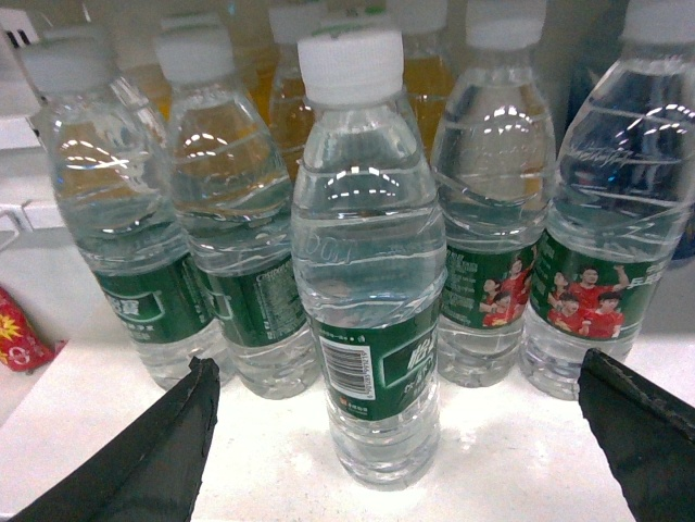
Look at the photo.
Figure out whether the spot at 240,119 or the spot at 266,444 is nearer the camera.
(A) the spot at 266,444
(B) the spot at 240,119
B
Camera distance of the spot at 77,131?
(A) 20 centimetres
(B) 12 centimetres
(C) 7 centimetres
A
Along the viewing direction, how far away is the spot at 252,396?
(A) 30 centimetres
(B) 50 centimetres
A
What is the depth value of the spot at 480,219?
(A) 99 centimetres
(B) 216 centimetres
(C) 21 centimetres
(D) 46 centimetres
C
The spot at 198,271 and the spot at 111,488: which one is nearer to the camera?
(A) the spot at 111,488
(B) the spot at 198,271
A
